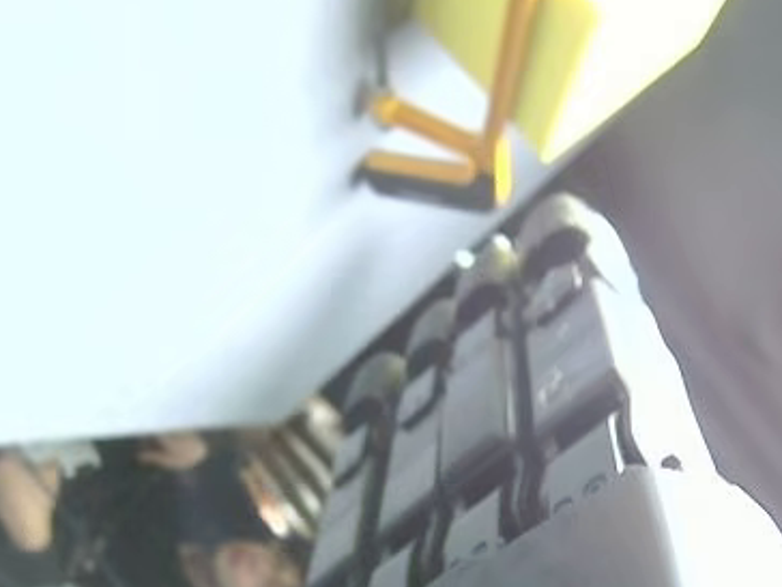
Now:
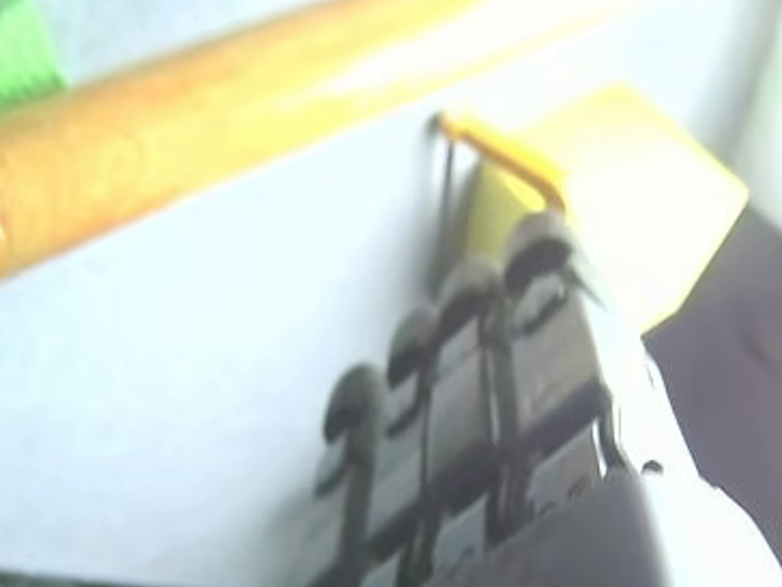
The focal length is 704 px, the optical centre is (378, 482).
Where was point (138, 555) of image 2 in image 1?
[79, 409]
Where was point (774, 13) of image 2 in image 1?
out of view
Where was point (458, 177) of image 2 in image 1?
out of view
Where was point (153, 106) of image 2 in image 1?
out of view
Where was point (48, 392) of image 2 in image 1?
out of view
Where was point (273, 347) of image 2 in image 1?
[175, 148]
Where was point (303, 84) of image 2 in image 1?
out of view
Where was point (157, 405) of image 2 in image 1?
[38, 245]
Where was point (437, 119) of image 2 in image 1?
out of view
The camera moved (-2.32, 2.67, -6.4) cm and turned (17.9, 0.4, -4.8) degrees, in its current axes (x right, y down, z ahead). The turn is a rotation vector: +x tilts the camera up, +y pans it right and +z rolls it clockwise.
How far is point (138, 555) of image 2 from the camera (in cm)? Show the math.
Same point in image 1: (79, 409)
Lens distortion: small
Corrected for the turn = (79, 409) rotated by (-17.9, -0.4, 4.8) degrees = (68, 605)
Parallax in x = 68 − 138 = -70 px
Pixels from centre = 68 − 378 = -310 px
Depth = (focal length × move right − pixels from centre × move ahead) / parallax = (704 × (-2.32) − (-310) × (-6.4)) / (-70) = (-1633.28 − 1984) / (-70) = -3617.28 / (-70) = 51.7 cm
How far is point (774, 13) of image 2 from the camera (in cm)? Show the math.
Same point in image 1: out of view, so can't triangulate
Depth ≈ 48.5 cm
